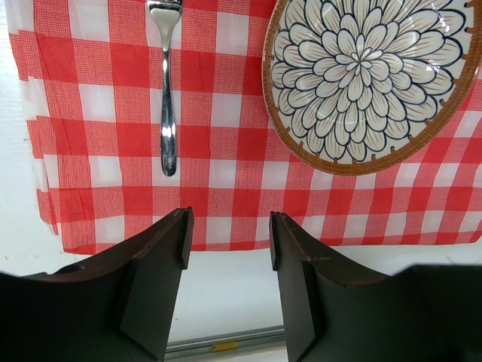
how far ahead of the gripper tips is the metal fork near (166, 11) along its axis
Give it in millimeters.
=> 165 millimeters
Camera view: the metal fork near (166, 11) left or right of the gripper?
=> left
